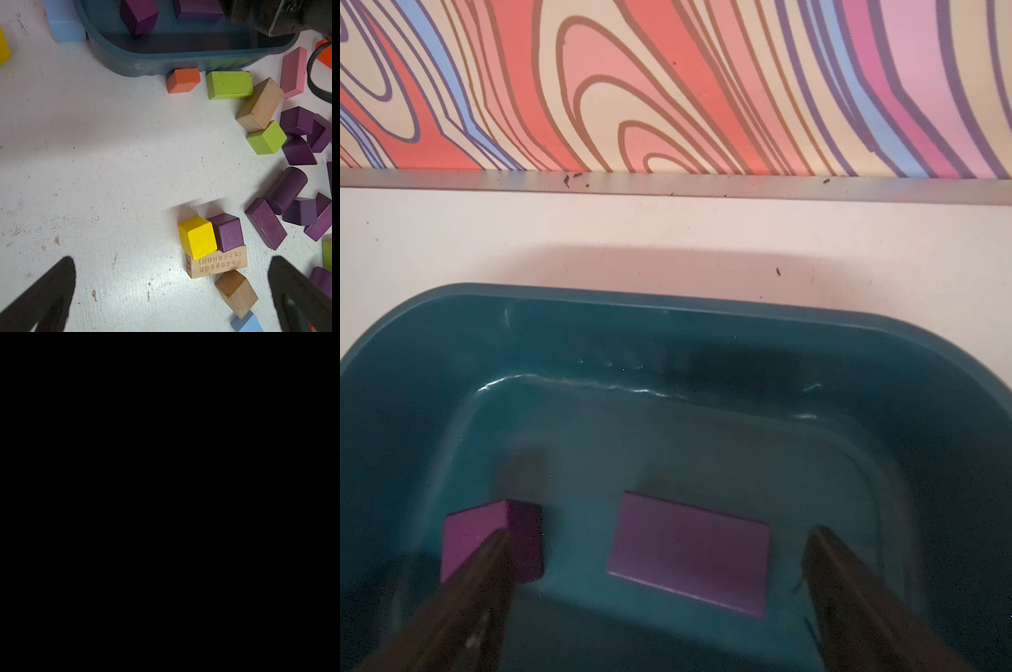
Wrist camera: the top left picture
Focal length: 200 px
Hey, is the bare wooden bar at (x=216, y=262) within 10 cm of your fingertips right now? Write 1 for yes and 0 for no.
0
